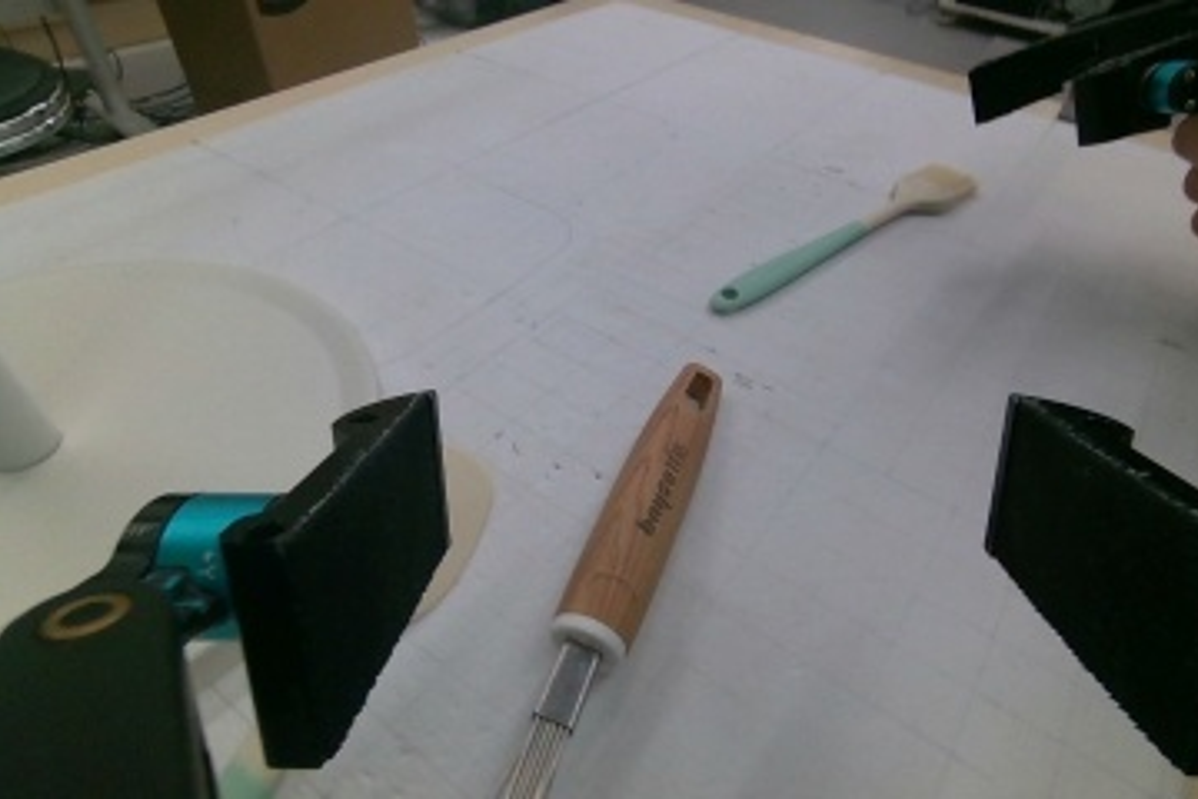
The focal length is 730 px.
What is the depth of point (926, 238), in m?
0.372
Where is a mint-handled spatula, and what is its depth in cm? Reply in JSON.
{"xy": [930, 191], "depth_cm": 39.5}
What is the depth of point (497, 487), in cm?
23.7
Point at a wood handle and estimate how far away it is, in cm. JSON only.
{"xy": [610, 584], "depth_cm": 18.8}
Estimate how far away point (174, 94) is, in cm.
187.1
